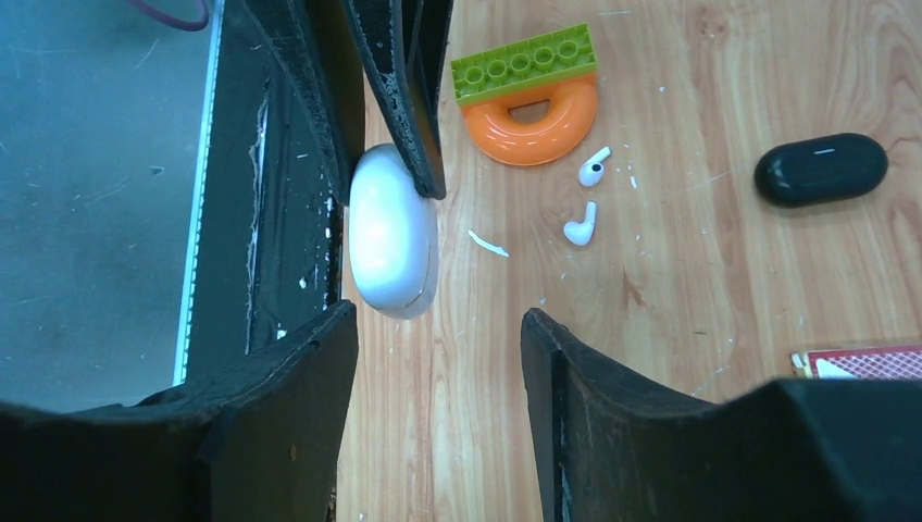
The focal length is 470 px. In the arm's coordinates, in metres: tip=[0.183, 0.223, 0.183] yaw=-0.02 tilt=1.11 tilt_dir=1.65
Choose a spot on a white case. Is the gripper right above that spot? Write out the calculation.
White case: at (393, 233)
Where the gripper would land: (437, 314)
Offset right in the picture ~ -0.006 m
Offset up in the picture ~ 0.020 m
Picture right, in the arm's axes = (cos(yaw), sin(yaw)) = (cos(-0.02), sin(-0.02)) = (1.000, -0.020)
Picture up, in the arm's axes = (-sin(yaw), cos(yaw)) = (0.020, 1.000)
Move = offset right * picture right + offset up * picture up = -0.006 * (1.000, -0.020) + 0.020 * (0.020, 1.000) = (-0.006, 0.020) m
Goal = tip + move = (0.183, 0.223) + (-0.006, 0.020) = (0.177, 0.243) m
Distance to move = sqrt((-0.006)**2 + 0.020**2) = 0.021 m
Lined up (within 0.02 m)? 0.021 >= 0.02, so no
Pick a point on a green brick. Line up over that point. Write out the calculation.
Green brick: at (525, 64)
Where the gripper would land: (437, 314)
Offset right in the picture ~ 0.026 m
Offset up in the picture ~ 0.187 m
Picture right, in the arm's axes = (cos(yaw), sin(yaw)) = (cos(-0.02), sin(-0.02)) = (1.000, -0.020)
Picture up, in the arm's axes = (-sin(yaw), cos(yaw)) = (0.020, 1.000)
Move = offset right * picture right + offset up * picture up = 0.026 * (1.000, -0.020) + 0.187 * (0.020, 1.000) = (0.030, 0.186) m
Goal = tip + move = (0.183, 0.223) + (0.030, 0.186) = (0.213, 0.409) m
Distance to move = sqrt(0.030**2 + 0.186**2) = 0.188 m
Lined up before the move (within 0.02 m)? 0.188 >= 0.02, so no
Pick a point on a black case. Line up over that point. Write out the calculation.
Black case: at (821, 168)
Where the gripper would land: (437, 314)
Offset right in the picture ~ 0.193 m
Offset up in the picture ~ 0.095 m
Picture right, in the arm's axes = (cos(yaw), sin(yaw)) = (cos(-0.02), sin(-0.02)) = (1.000, -0.020)
Picture up, in the arm's axes = (-sin(yaw), cos(yaw)) = (0.020, 1.000)
Move = offset right * picture right + offset up * picture up = 0.193 * (1.000, -0.020) + 0.095 * (0.020, 1.000) = (0.195, 0.091) m
Goal = tip + move = (0.183, 0.223) + (0.195, 0.091) = (0.378, 0.314) m
Distance to move = sqrt(0.195**2 + 0.091**2) = 0.215 m
Lined up before the move (within 0.02 m)? 0.215 >= 0.02, so no
